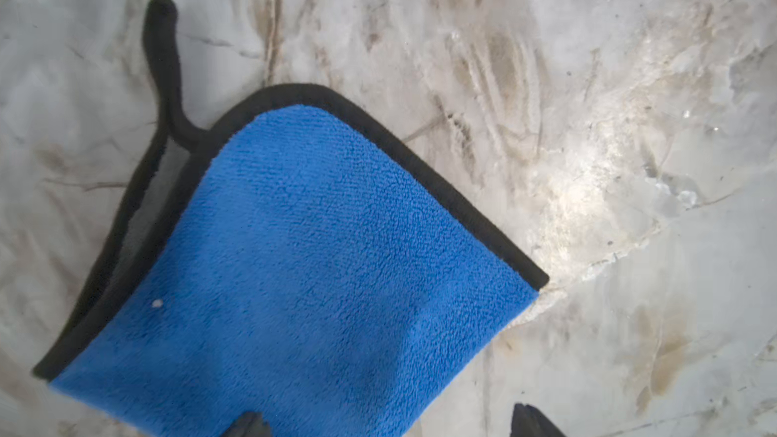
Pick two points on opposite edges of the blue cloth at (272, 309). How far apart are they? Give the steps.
Real size ≈ 13.2 cm
Edge pixels: (172, 234), (416, 417)
Size in pixels = sqrt((416 - 172)^2 + (417 - 234)^2) = 305 px
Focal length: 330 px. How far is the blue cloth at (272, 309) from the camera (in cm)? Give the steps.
Depth = focal length * real size / size in pixels = 330 * 13.2 / 305 = 14.3 cm
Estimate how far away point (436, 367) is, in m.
0.148
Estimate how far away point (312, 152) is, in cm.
13.8
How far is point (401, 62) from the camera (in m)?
0.140
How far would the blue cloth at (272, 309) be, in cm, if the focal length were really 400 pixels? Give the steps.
Depth = focal length * real size / size in pixels = 400 * 13.2 / 305 = 17.3 cm
